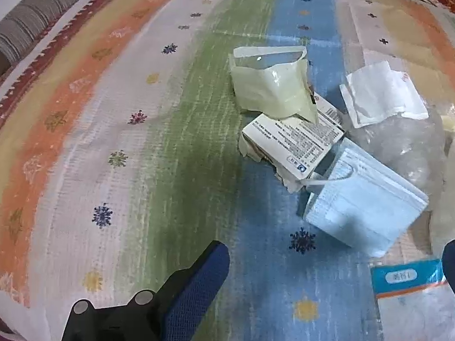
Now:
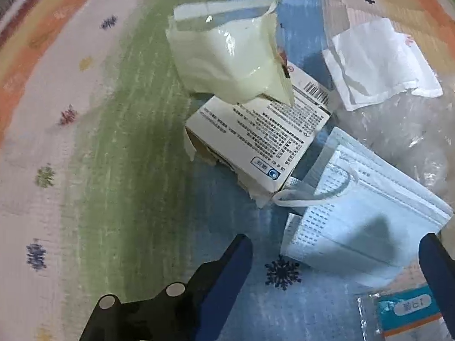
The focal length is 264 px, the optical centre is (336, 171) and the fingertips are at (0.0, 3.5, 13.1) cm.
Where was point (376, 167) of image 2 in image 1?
[372, 164]
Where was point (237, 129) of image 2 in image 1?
[278, 137]
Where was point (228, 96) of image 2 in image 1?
[272, 114]
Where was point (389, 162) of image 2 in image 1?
[384, 164]
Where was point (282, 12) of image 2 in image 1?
[310, 52]
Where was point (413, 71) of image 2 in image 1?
[402, 99]
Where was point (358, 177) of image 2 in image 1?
[358, 170]
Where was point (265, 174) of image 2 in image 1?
[296, 168]
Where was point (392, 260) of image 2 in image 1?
[382, 233]
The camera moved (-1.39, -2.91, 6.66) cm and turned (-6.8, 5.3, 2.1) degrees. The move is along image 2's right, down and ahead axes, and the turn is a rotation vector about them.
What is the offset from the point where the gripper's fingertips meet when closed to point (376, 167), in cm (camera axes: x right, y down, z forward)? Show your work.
Match in image 1: (372, 164)
Lens distortion: small
Corrected for the turn = (372, 164) rotated by (6.8, -5.3, -2.1) degrees = (347, 132)
Parallax in y = 132 - 167 = -35 px
Pixels from centre = 132 - 171 = -39 px
Depth = (focal length × move down - pixels from centre × move ahead) / parallax = (264 × (-2.91) - (-39) × 6.66) / (-35) = (-768.24 - (-259.74)) / (-35) = -508.5 / (-35) = 14.5 cm
Right of the camera = (x - centre x) × depth / focal length = (376 - 336) × 14.5 / 264 = 2.2 cm
Down from the camera = (y - centre y) × depth / focal length = (167 - 171) × 14.5 / 264 = -0.2 cm
Offset = (right, down, depth) - fingertips = (2.2, -0.2, 14.5) - (0.0, 3.5, 13.1) = (2.2, -3.7, 1.4) cm
Between the fingers? no
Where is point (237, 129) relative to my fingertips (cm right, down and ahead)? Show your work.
Match in image 1: (278, 137)
Lens distortion: small
Corrected for the turn = (278, 137) rotated by (6.8, -5.3, -2.1) degrees = (248, 106)
Parallax in y = 106 - 129 = -23 px
Pixels from centre = 106 - 171 = -65 px
Depth = (focal length × move down - pixels from centre × move ahead) / parallax = (264 × (-2.91) - (-65) × 6.66) / (-23) = (-768.24 - (-432.9)) / (-23) = -335.34 / (-23) = 14.6 cm
Right of the camera ≈ -5.8 cm
Down from the camera ≈ -2.4 cm
Offset = (right, down, depth) - fingertips = (-5.8, -2.4, 14.6) - (0.0, 3.5, 13.1) = (-5.8, -5.9, 1.5) cm
Between the fingers? no
